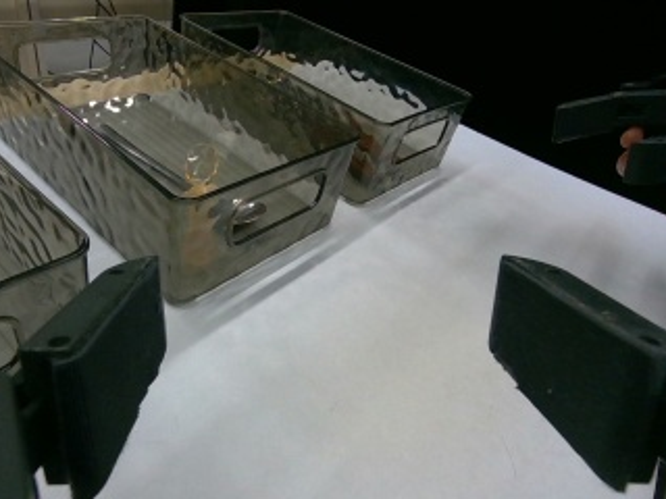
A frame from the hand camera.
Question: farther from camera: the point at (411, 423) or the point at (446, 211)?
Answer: The point at (446, 211), by depth.

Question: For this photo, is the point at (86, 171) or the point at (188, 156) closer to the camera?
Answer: It looks like the point at (86, 171) is nearer.

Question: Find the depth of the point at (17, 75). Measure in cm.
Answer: I'd say 26.6 cm.

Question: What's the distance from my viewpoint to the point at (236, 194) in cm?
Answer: 23.1 cm.

